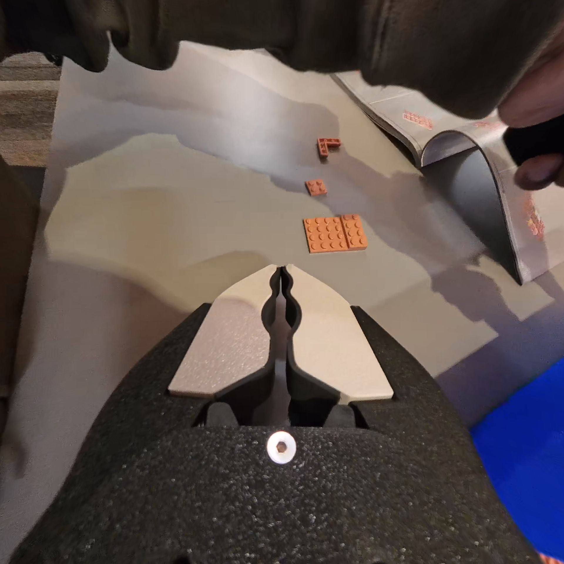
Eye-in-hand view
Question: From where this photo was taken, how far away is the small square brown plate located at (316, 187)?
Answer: 22 centimetres.

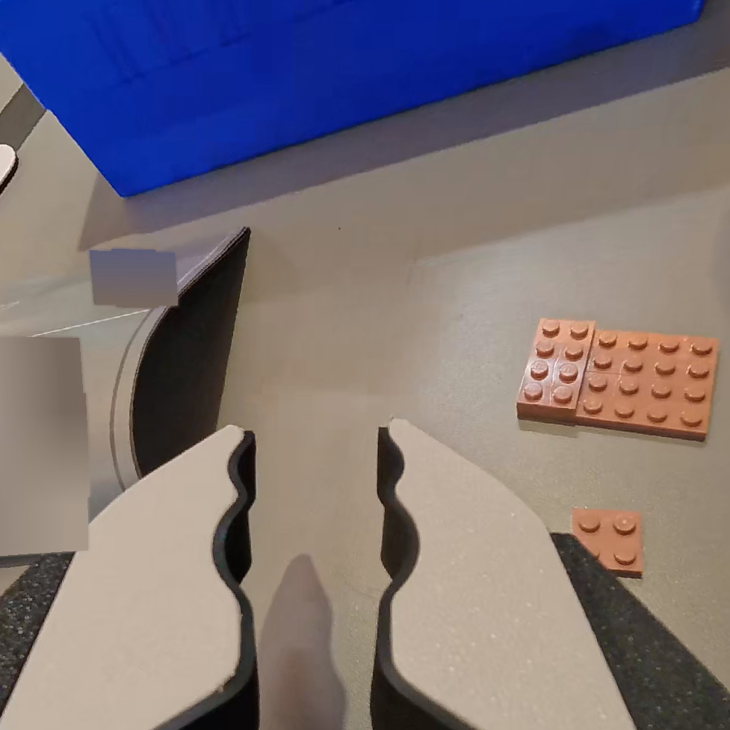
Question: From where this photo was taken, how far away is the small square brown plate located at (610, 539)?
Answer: 15 centimetres.

